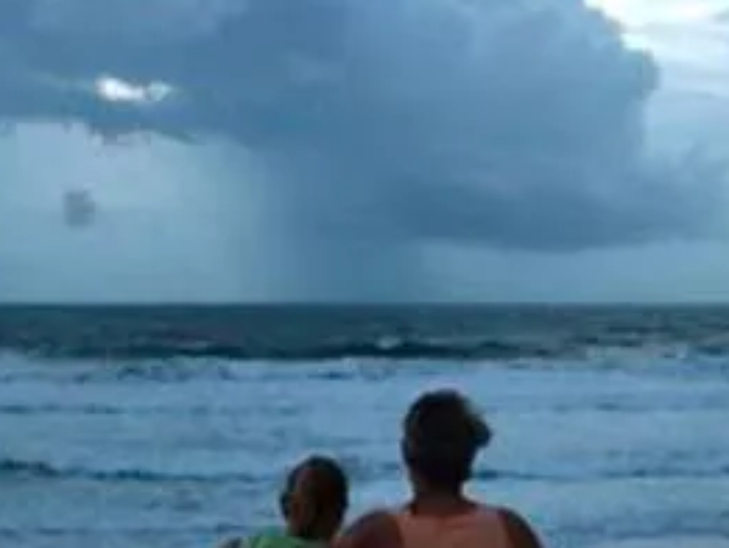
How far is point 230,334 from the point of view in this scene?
70605 millimetres

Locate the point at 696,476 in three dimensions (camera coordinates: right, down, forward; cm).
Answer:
(430, 262, 2898)

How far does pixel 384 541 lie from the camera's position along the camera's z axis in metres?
4.38

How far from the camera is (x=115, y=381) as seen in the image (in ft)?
150

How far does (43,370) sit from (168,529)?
26051mm

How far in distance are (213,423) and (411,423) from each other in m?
32.1

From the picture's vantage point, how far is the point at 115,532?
75.6ft

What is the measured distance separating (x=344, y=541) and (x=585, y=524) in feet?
65.0

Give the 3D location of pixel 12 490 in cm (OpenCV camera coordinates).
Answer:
(-420, 258, 2687)

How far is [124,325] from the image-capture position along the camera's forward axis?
78922mm

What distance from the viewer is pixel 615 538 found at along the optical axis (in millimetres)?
22893

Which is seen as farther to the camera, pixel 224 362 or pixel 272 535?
pixel 224 362

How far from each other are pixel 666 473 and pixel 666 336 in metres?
42.9

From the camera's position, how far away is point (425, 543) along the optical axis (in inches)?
173

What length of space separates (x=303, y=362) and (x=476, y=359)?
4583mm

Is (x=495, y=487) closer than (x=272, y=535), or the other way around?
(x=272, y=535)

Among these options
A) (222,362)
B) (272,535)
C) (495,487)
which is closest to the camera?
(272,535)

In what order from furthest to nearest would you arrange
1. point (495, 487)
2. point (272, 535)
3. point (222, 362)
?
point (222, 362) > point (495, 487) > point (272, 535)

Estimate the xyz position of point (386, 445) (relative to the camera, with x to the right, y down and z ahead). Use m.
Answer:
(0.33, 2.55, 33.40)

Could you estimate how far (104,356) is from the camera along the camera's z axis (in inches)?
2138

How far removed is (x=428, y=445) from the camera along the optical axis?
4.40m

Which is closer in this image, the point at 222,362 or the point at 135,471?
the point at 135,471

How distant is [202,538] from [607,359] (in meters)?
35.3
